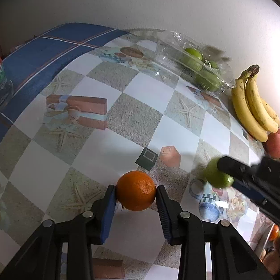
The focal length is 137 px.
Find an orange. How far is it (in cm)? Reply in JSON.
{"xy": [136, 190], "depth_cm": 10.6}
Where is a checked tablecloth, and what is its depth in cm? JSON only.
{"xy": [132, 120], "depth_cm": 17.7}
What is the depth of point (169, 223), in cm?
7.4
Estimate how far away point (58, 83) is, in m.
0.172
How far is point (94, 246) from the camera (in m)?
0.116
